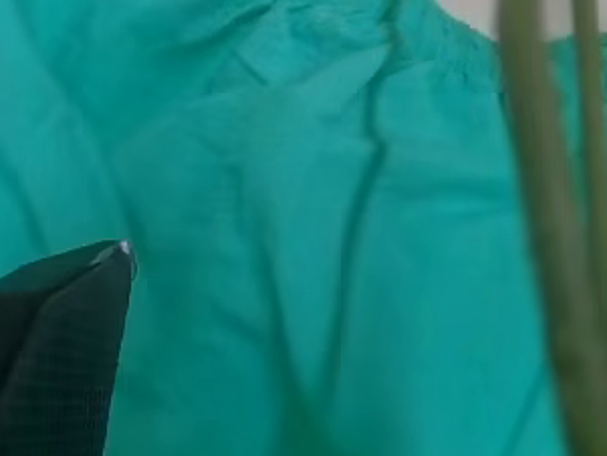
[request] What's the depth to the spot at (414, 350)? Use centimetres. Leave out the unit.
[reply] 18.9
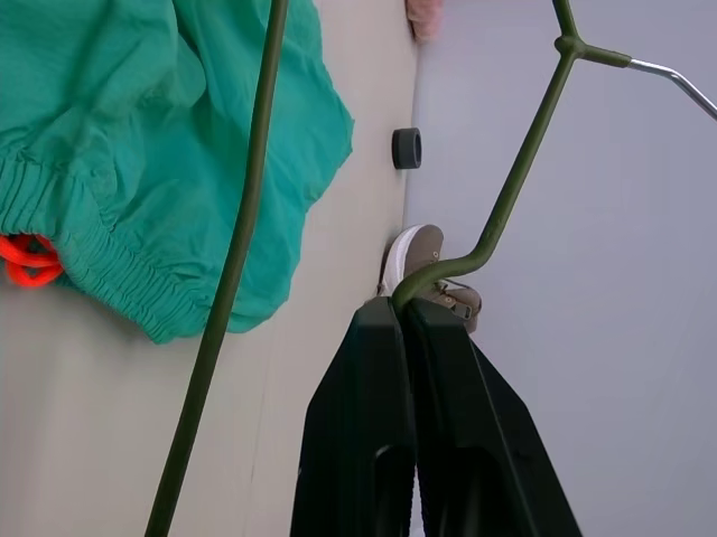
[request] What's the depth to the spot at (54, 195)? Use centimetres. Leave out the unit.
[reply] 14.7
